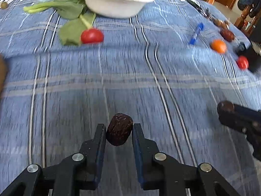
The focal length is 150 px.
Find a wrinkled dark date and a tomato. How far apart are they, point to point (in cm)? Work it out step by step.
Wrinkled dark date: pixel (120, 129), depth ≈ 11.3 cm
Tomato: pixel (92, 36), depth ≈ 19.5 cm
Gap across the image ≈ 11.0 cm
Depth gap = 19.5 - 11.3 = 8.2 cm
Straight-line distance = sqrt(gap across the image^2 + depth gap^2) = sqrt(11.0^2 + 8.2^2) = 13.7 cm
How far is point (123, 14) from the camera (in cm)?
25.0
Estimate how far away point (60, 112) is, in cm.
15.0
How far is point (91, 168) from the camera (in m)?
0.07
